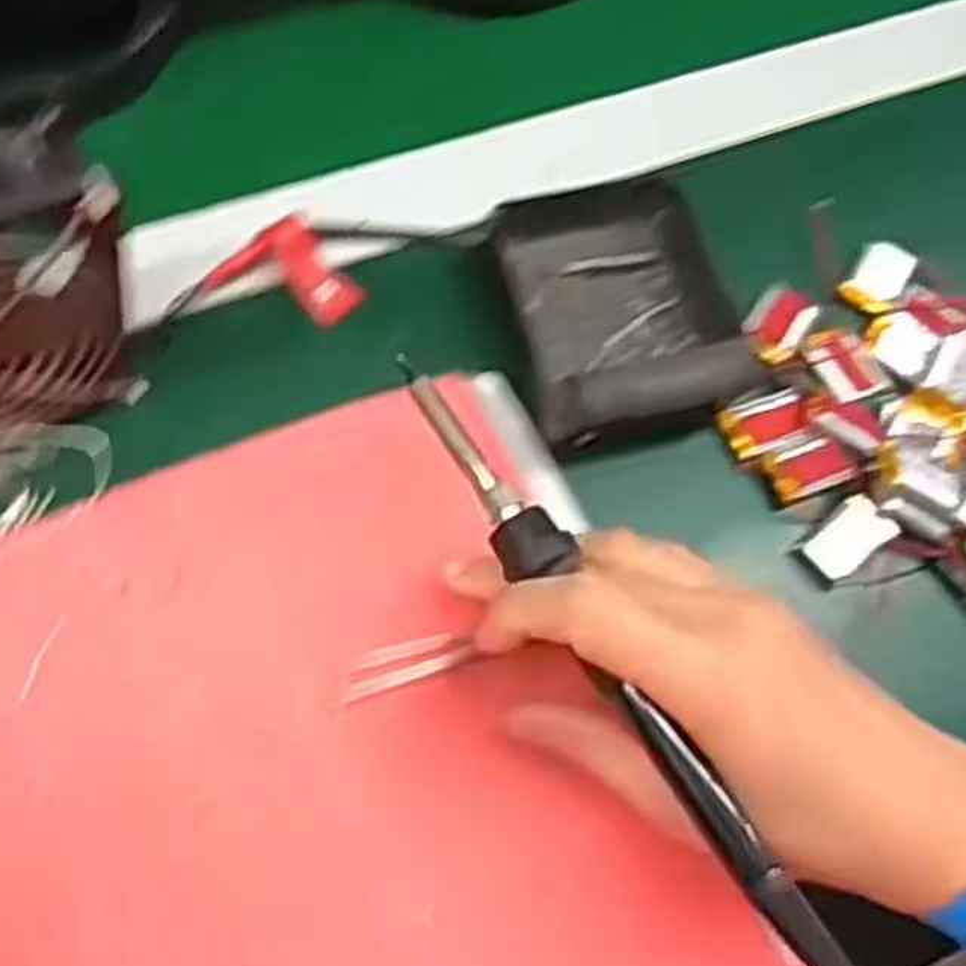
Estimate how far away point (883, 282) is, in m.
0.46
